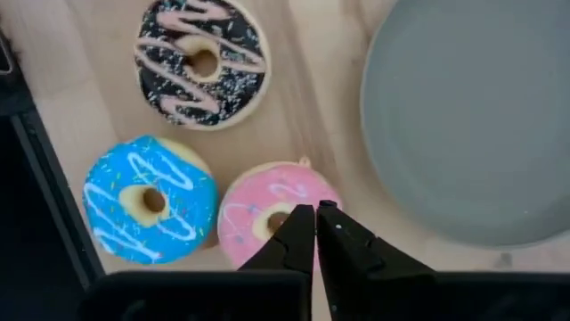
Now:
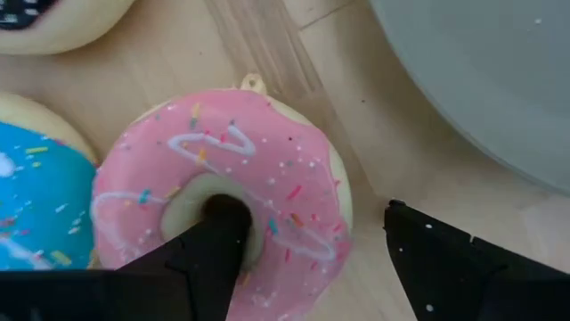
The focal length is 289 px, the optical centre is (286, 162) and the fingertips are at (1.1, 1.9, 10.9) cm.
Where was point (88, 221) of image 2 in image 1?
[216, 215]
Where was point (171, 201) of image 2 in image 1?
[262, 212]
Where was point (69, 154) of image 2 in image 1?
[211, 181]
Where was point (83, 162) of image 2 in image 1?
[214, 185]
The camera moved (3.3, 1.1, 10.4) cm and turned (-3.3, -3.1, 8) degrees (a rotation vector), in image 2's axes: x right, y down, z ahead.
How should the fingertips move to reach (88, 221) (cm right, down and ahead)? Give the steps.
Match in image 1: (216, 215)
Lens distortion: small
Without the rotation = (216, 215) rotated by (3.3, 3.1, -8) degrees = (240, 205)
Disparity in x = 240 - 88 = 152 px
Pixels from centre = 240 - 286 = -46 px
Depth = (focal length * move right - pixels from centre * move ahead) / disparity = (289 * 3.3 - (-46) * 10.4) / 152 = (953.7 - (-478.4)) / 152 = 1432.1 / 152 = 9.4 cm
Right of the camera = (x - centre x) * depth / focal length = (88 - 286) * 9.4 / 289 = -6.4 cm
Down from the camera = (y - centre y) * depth / focal length = (221 - 162) * 9.4 / 289 = 1.9 cm
Offset = (right, down, depth) - fingertips = (-6.4, 1.9, 9.4) - (1.1, 1.9, 10.9) = (-7.5, 0.0, -1.5) cm
Would the fingertips close on that exact spot? no
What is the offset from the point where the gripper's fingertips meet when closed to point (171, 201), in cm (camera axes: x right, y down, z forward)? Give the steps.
Match in image 1: (262, 212)
Lens distortion: small
Without the rotation = (262, 212) rotated by (3.3, 3.1, -8) degrees = (284, 197)
Disparity in x = 284 - 171 = 113 px
Pixels from centre = 284 - 286 = -2 px
Depth = (focal length * move right - pixels from centre * move ahead) / disparity = (289 * 3.3 - (-2) * 10.4) / 113 = (953.7 - (-20.8)) / 113 = 974.5 / 113 = 8.6 cm
Right of the camera = (x - centre x) * depth / focal length = (171 - 286) * 8.6 / 289 = -3.4 cm
Down from the camera = (y - centre y) * depth / focal length = (201 - 162) * 8.6 / 289 = 1.2 cm
Offset = (right, down, depth) - fingertips = (-3.4, 1.2, 8.6) - (1.1, 1.9, 10.9) = (-4.5, -0.7, -2.3) cm
Would the fingertips close on that exact spot? maybe
